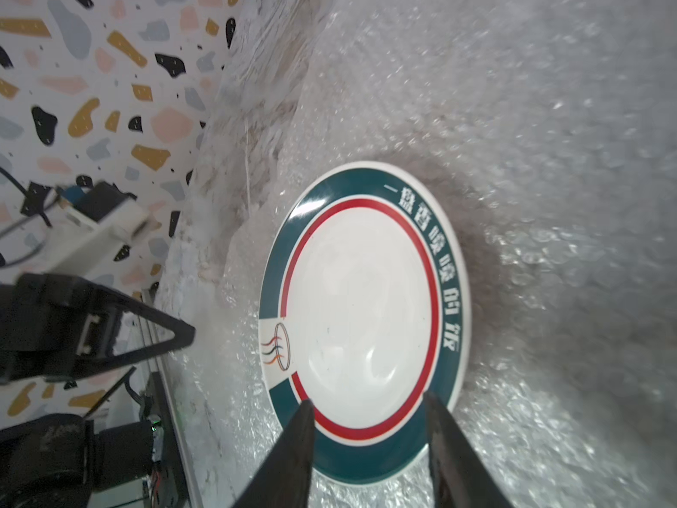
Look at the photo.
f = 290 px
The camera sees the bubble wrap near (587,118) at a depth of 12.8 cm.
Getting the TCP in line with the bubble wrap near (587,118) takes 9.5 cm right and 7.9 cm up.
Measured left/right from the fingertips, the dinner plate near (366,300) sits 0.4 cm left.
The distance between the lens and the dinner plate near (366,300) is 18.7 cm.
